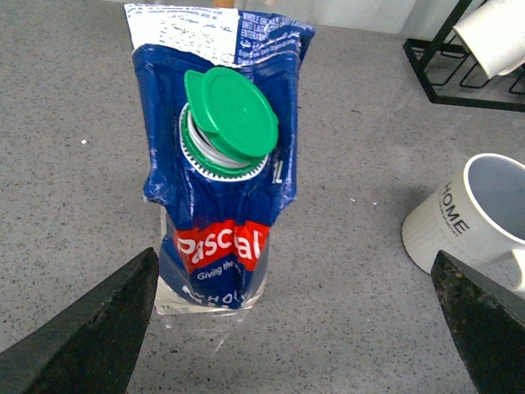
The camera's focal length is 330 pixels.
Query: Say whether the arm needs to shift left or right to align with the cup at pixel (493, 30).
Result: right
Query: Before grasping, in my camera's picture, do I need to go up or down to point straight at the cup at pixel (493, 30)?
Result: up
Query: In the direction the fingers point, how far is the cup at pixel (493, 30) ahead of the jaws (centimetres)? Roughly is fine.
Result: 34 cm
